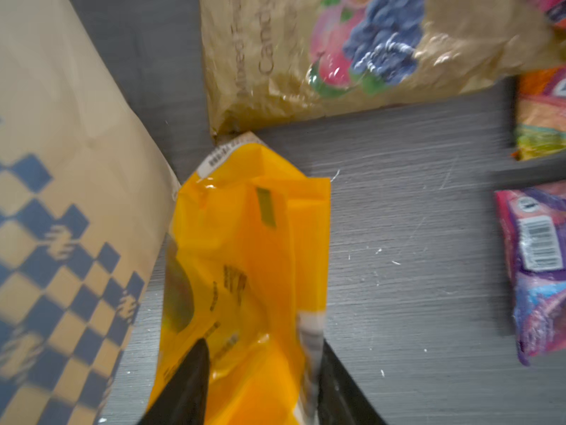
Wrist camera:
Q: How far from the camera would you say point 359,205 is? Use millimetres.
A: Its depth is about 210 millimetres.
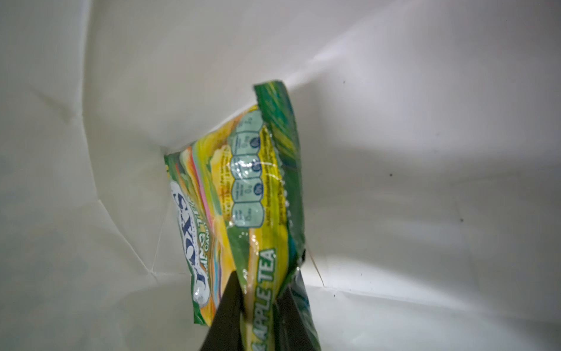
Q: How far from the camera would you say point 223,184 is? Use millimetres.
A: Its depth is about 88 millimetres.
